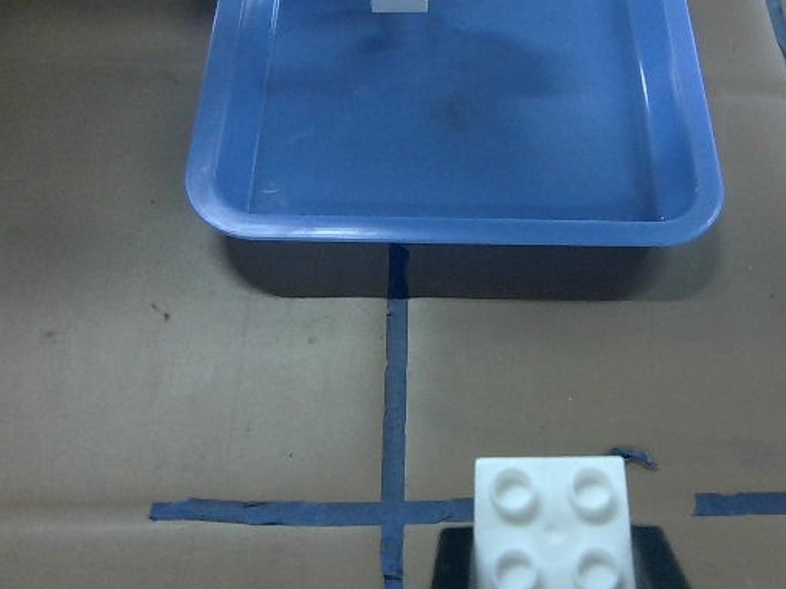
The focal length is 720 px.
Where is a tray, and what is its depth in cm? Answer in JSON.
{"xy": [527, 112], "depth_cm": 41.4}
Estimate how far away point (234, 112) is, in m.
0.376
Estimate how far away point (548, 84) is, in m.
0.424
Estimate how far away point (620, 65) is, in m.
0.434
